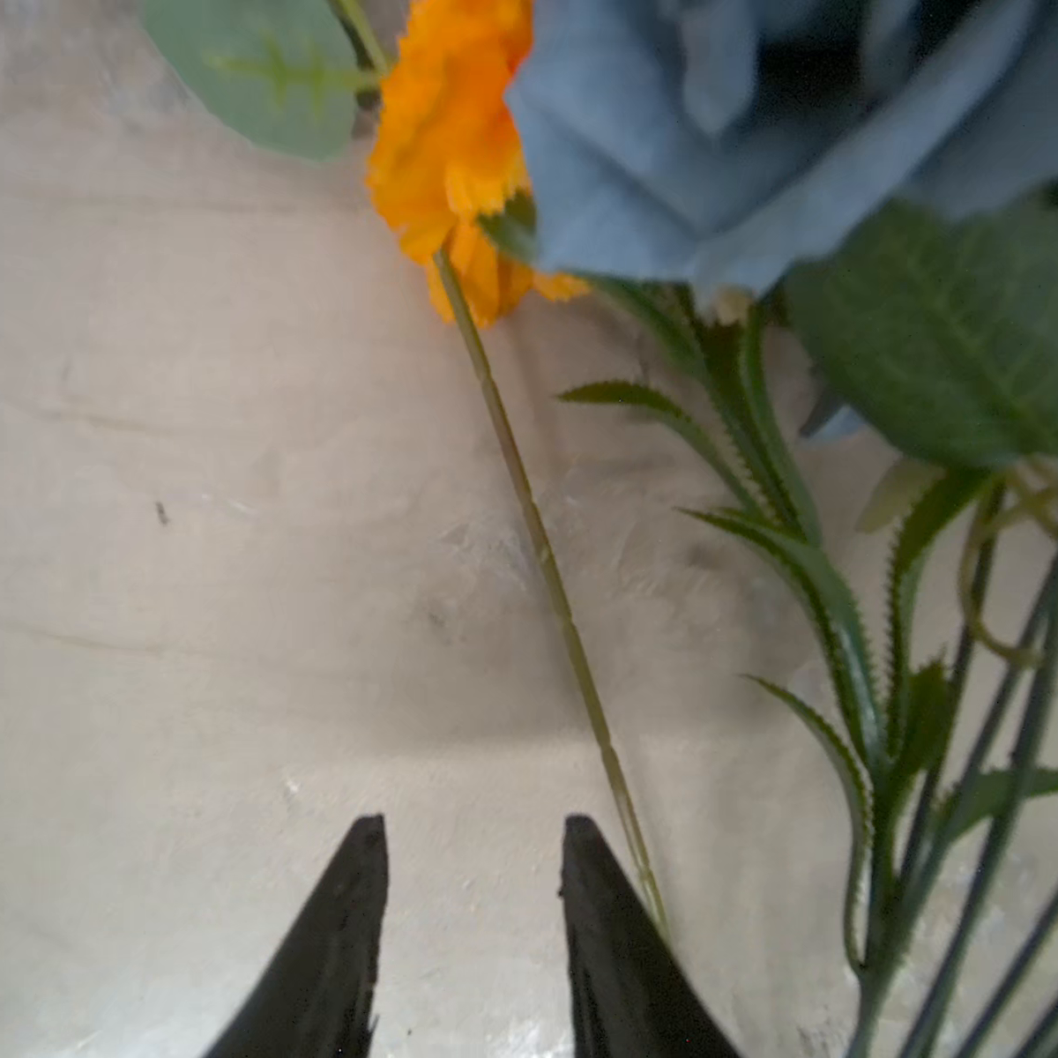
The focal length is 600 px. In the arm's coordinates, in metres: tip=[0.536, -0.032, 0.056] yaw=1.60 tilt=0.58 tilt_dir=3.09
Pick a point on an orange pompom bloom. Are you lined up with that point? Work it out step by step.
Orange pompom bloom: pixel (443, 155)
Where the gripper would land: (459, 788)
Gap right in the image ≈ -0.005 m
Gap up in the image ≈ 0.105 m
Image right, in the arm's axes = (cos(yaw), sin(yaw)) = (cos(1.60), sin(1.60)) = (-0.029, 1.000)
Image up, in the arm's axes = (-sin(yaw), cos(yaw)) = (-1.000, -0.029)
Move = gap right × image right + gap up × image up = -0.005 × (-0.029, 1.000) + 0.105 × (-1.000, -0.029) = (-0.105, -0.008) m
Goal = tip + move = (0.536, -0.032) + (-0.105, -0.008) = (0.431, -0.040) m
Length of the move = √((-0.105)² + (-0.008)²) = 0.105 m
Lined up (within 0.02 m)? 0.105 ≥ 0.02, so no
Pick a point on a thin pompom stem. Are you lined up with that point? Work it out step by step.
Thin pompom stem: pixel (544, 567)
Where the gripper would land: (459, 788)
Gap right in the image ≈ 0.018 m
Gap up in the image ≈ 0.044 m
Image right, in the arm's axes = (cos(yaw), sin(yaw)) = (cos(1.60), sin(1.60)) = (-0.029, 1.000)
Image up, in the arm's axes = (-sin(yaw), cos(yaw)) = (-1.000, -0.029)
Move = gap right × image right + gap up × image up = 0.018 × (-0.029, 1.000) + 0.044 × (-1.000, -0.029) = (-0.045, 0.017) m
Goal = tip + move = (0.536, -0.032) + (-0.045, 0.017) = (0.491, -0.015) m
Length of the move = √((-0.045)² + 0.017²) = 0.048 m
Lined up (within 0.02 m)? 0.048 ≥ 0.02, so no
